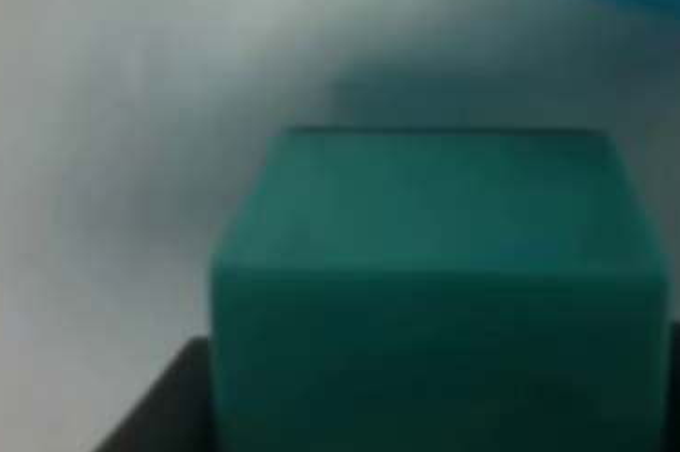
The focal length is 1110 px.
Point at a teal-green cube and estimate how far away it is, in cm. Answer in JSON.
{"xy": [436, 288], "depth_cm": 10.9}
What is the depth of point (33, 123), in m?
0.158
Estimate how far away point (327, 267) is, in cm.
10.9
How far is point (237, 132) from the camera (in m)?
0.158
